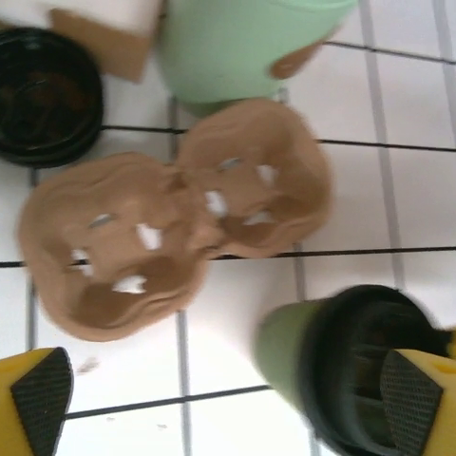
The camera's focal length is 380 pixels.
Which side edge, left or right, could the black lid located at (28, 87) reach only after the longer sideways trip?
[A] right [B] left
A
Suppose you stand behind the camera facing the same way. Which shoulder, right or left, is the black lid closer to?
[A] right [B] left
B
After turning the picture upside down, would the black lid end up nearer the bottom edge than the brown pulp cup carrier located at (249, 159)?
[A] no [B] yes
B
